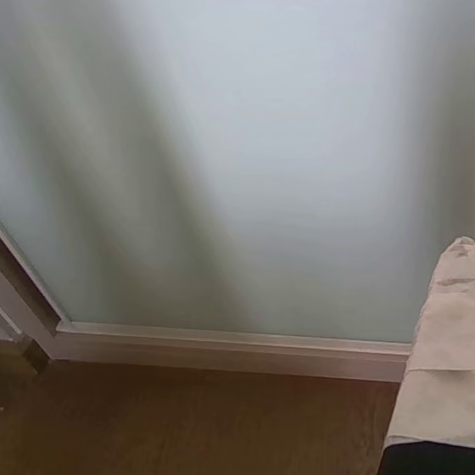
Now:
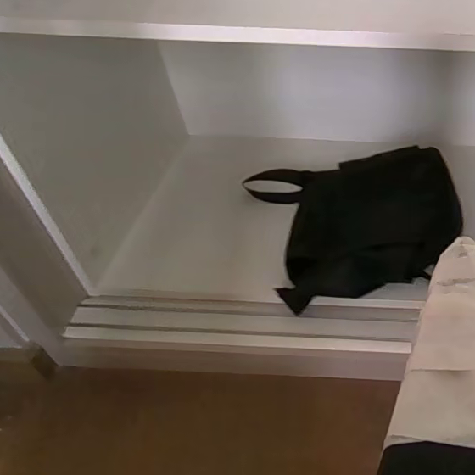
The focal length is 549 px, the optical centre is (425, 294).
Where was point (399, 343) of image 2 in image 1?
[391, 344]
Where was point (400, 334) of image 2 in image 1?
[393, 335]
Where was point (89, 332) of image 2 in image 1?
[84, 327]
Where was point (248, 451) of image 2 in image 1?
[237, 449]
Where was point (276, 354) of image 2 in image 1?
[268, 353]
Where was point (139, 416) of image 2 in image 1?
[130, 412]
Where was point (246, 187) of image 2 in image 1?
hidden
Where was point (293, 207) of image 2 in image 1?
hidden
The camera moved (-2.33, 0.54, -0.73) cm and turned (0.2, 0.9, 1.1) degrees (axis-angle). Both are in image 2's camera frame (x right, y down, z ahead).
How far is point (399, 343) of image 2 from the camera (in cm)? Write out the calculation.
Same point in image 1: (391, 344)
Lens distortion: small
Without the rotation = (391, 344) rotated by (-0.2, -0.9, -1.1) degrees = (383, 347)
Shift in x = 383 - 399 = -16 px
Pixels from centre = 383 - 425 = -42 px
Depth = (focal length * move right - pixels from centre * move ahead) / shift = (549 * (-2.33) - (-42) * (-0.73)) / (-16) = (-1279.17 - 30.66) / (-16) = -1309.83 / (-16) = 81.9 cm
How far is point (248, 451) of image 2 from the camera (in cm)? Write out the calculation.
Same point in image 1: (237, 449)
Lens distortion: small
Without the rotation = (237, 449) rotated by (-0.2, -0.9, -1.1) degrees = (230, 456)
Shift in x = 230 - 248 = -18 px
Pixels from centre = 230 - 425 = -195 px
Depth = (focal length * move right - pixels from centre * move ahead) / shift = (549 * (-2.33) - (-195) * (-0.73)) / (-18) = (-1279.17 - 142.35) / (-18) = -1421.52 / (-18) = 79.0 cm
